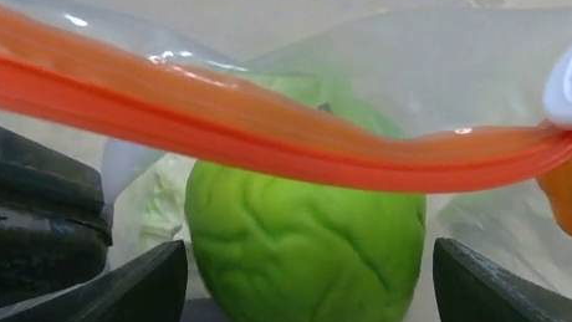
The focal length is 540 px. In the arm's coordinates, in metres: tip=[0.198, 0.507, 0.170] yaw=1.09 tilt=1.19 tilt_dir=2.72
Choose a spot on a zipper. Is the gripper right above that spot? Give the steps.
Zipper: pixel (187, 117)
Where the gripper would land: (304, 250)
Offset right in the picture ~ 0.004 m
Offset up in the picture ~ -0.007 m (as if seen from straight overhead; perspective puts the point's pixel above the landing spot)
Picture right, in the arm's axes = (cos(yaw), sin(yaw)) = (cos(1.09), sin(1.09)) = (0.462, 0.887)
Picture up, in the arm's axes = (-sin(yaw), cos(yaw)) = (-0.887, 0.462)
Move = offset right * picture right + offset up * picture up = 0.004 * (0.462, 0.887) + (-0.007) * (-0.887, 0.462) = (0.008, 0.000) m
Goal = tip + move = (0.198, 0.507) + (0.008, 0.000) = (0.206, 0.507) m
Distance to move = sqrt(0.008**2 + 0.000**2) = 0.008 m
Lined up (within 0.02 m)? 0.008 < 0.02, so yes
